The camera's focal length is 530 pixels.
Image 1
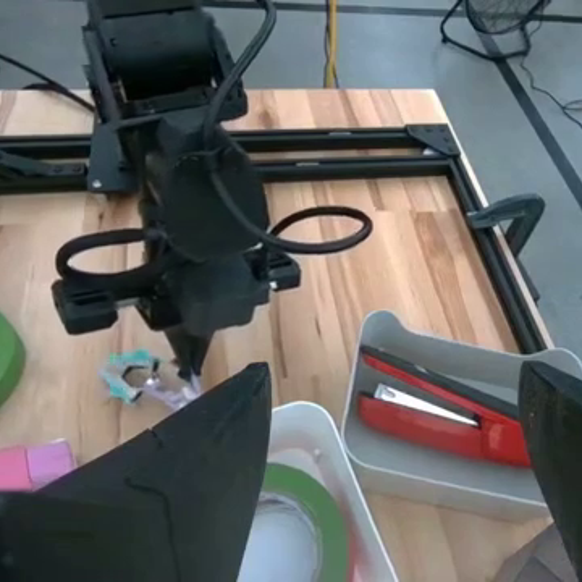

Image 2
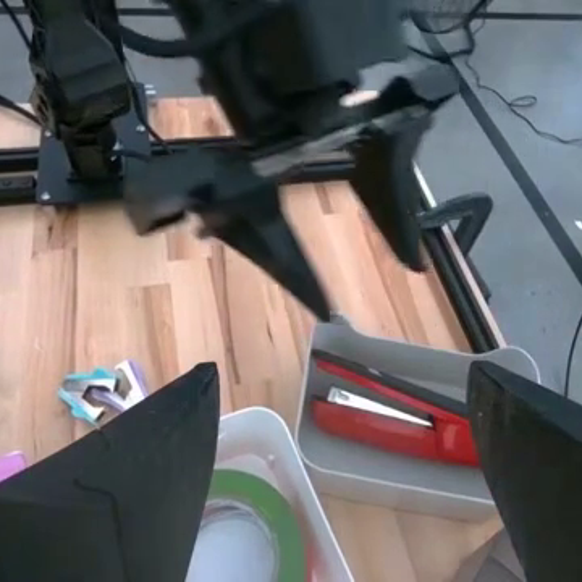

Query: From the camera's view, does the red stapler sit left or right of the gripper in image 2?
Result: Right.
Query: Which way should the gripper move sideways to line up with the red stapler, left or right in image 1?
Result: Right.
